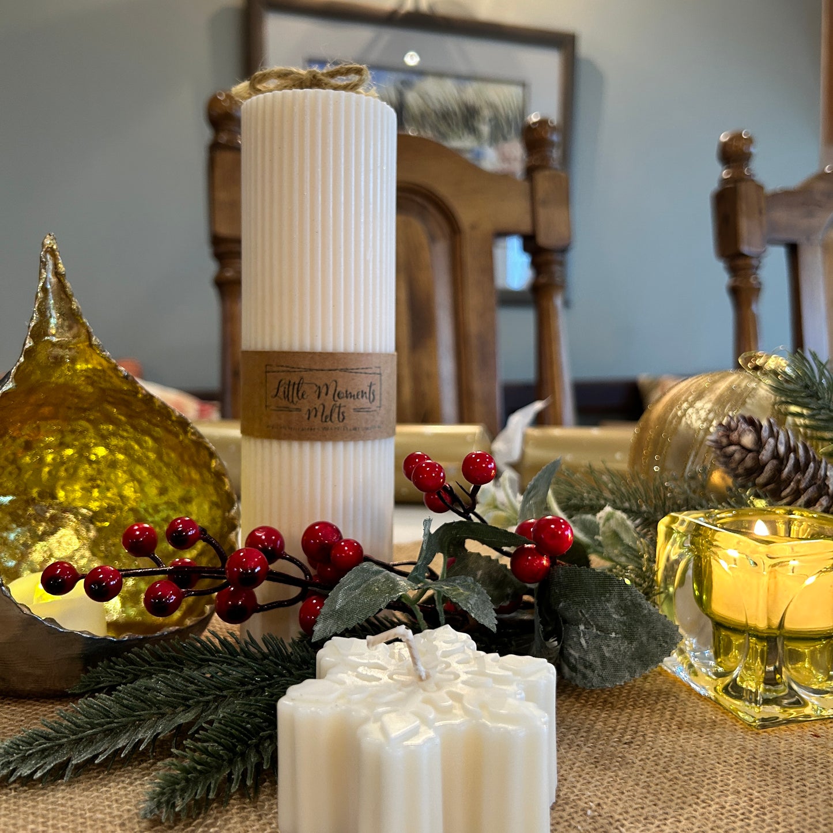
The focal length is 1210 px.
Ranking the red berry sprig at (223,574) and the artificial pine sprig at (638,496) by distance from the camera, which comes out farther?
[A] the red berry sprig
[B] the artificial pine sprig
[B] the artificial pine sprig
dist the jute string knot at (305,80) to the lit tea light candle at (60,605)?
[A] 204mm
[B] 358mm
[C] 117mm
[A] 204mm
The lit tea light candle at (60,605) or the gold glass ornament at (694,424): which one is nearer the camera?
[A] the gold glass ornament
[B] the lit tea light candle
[B] the lit tea light candle
Range to the surface at (134,618)?
[A] 439mm
[B] 957mm
[A] 439mm
How far into the scene is the jute string knot, counting from the camera?
[A] 2001mm
[B] 4276mm
[C] 936mm
[D] 438mm
[D] 438mm
What distance separates the surface at (311,324) from the camera?
[A] 430mm
[B] 930mm
[A] 430mm
Any idea how far the gold glass ornament at (694,424) is from the red berry sprig at (223,574)?
[A] 214mm
[B] 110mm
[A] 214mm
